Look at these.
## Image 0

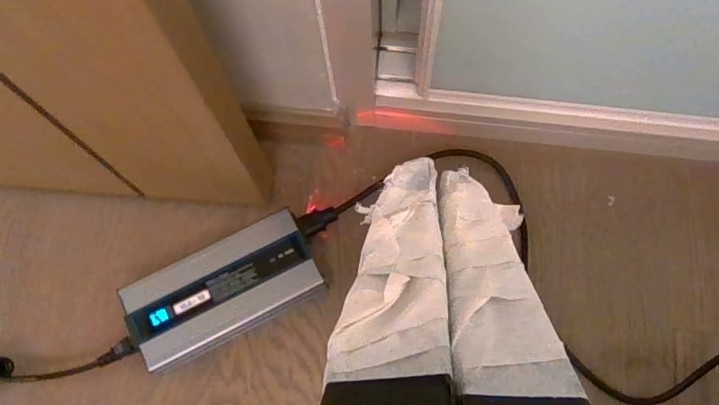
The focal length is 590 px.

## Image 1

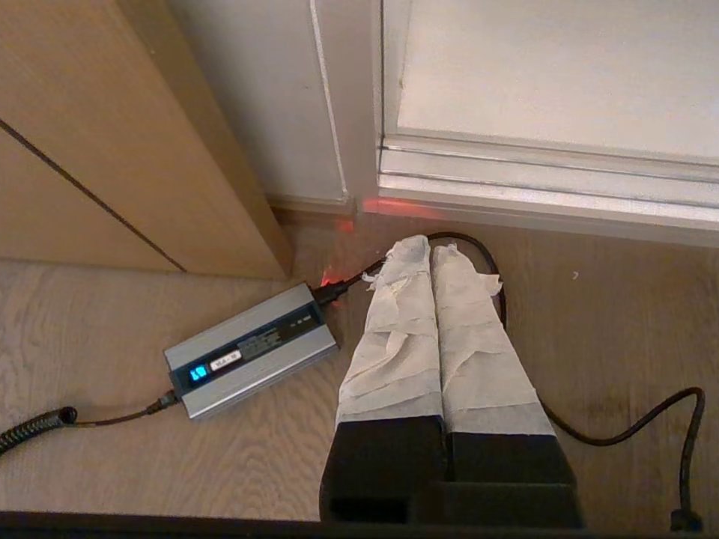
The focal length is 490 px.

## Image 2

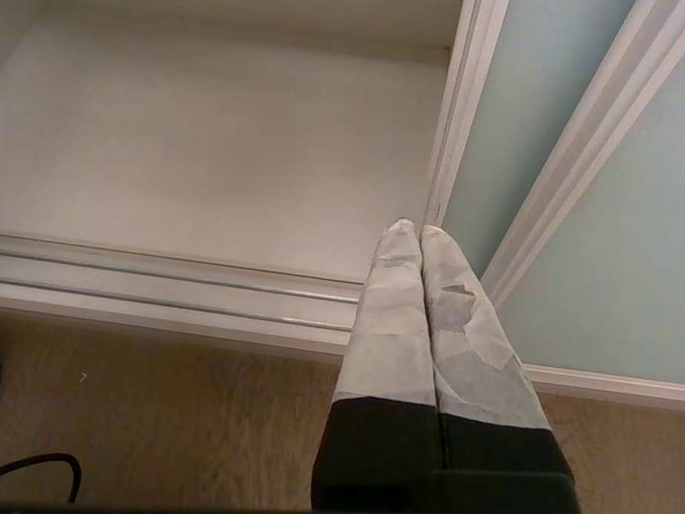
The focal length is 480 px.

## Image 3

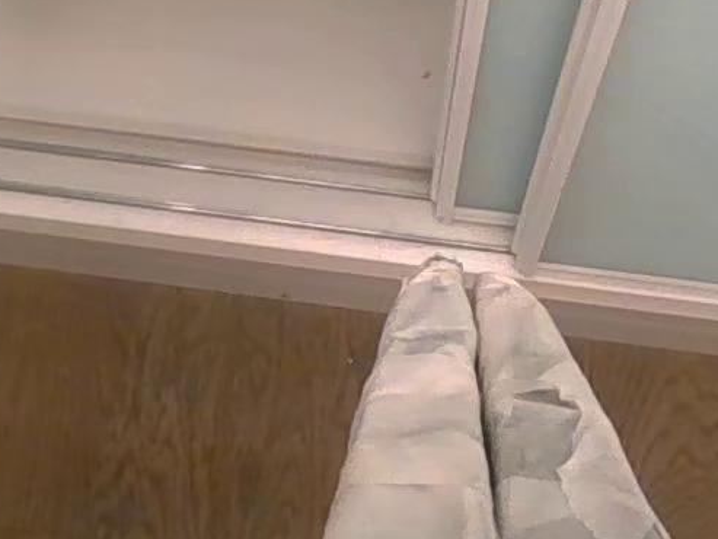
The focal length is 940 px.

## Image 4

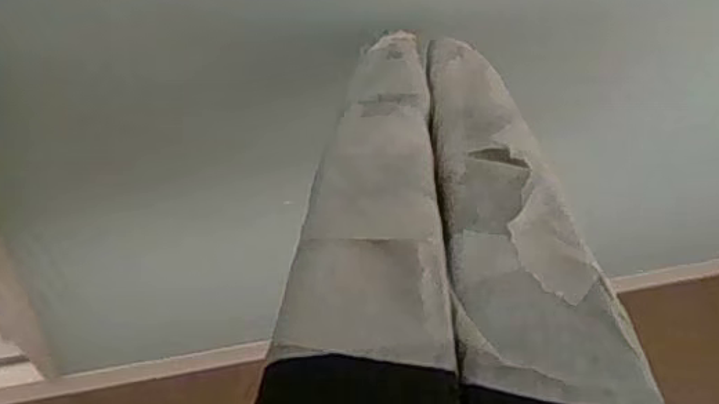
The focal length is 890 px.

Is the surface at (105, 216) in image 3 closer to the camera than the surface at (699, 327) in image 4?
yes
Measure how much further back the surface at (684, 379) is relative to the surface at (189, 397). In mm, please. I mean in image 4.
203 millimeters
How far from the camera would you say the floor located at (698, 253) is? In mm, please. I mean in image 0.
751 millimeters
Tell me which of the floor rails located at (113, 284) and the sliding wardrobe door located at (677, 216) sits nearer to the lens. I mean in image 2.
the sliding wardrobe door
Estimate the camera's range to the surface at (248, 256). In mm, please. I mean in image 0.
706 millimeters
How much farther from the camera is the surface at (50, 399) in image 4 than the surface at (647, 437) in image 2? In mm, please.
138 millimeters
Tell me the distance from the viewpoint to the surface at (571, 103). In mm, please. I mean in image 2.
273 millimeters
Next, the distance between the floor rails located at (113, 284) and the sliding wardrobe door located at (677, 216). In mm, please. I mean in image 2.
700 millimeters
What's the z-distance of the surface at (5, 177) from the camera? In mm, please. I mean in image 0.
746 millimeters
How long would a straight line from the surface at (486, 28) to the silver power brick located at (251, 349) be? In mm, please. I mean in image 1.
654 millimeters
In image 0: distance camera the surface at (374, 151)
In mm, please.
805 millimeters
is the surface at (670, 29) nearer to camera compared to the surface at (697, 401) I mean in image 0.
yes
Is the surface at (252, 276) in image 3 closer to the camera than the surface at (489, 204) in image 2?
no
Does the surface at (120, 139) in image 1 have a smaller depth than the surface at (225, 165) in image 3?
yes
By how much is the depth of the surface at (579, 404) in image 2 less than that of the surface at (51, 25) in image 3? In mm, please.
164 millimeters
